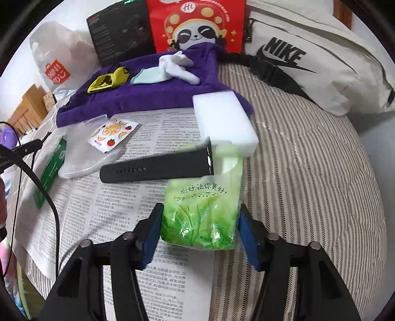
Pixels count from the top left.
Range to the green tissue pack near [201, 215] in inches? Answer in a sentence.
The scene depth at the green tissue pack near [201, 215] is 3.8 inches.
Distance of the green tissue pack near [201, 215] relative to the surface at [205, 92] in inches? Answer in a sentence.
The straight-line distance between the surface at [205, 92] and the green tissue pack near [201, 215] is 5.8 inches.
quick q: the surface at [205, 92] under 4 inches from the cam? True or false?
False
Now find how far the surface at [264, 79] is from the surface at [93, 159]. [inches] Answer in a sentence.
As the crow flies, the surface at [93, 159] to the surface at [264, 79] is 12.6 inches.
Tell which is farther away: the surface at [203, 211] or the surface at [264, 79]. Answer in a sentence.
Of the surface at [203, 211] and the surface at [264, 79], the one sitting further away is the surface at [264, 79].
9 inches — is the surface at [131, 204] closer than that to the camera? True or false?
True
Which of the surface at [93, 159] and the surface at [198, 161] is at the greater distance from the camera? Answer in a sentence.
Of the pair the surface at [93, 159] and the surface at [198, 161], the one farther out is the surface at [93, 159].
